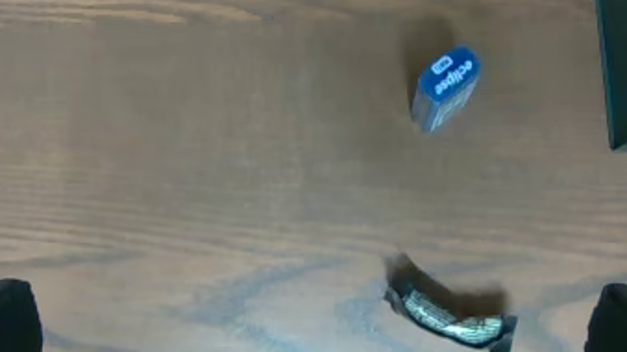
- Left/right offset of the small blue Eclipse gum pack with respect to the end effector (centimeters)? Round it.
- 8 cm to the right
- Distance of the small blue Eclipse gum pack from the lens (centimeters)? Round it.
- Approximately 36 cm
- Fingertips to the dark snack located at (465, 317): how far (centimeters)? Round it.
- Approximately 31 cm
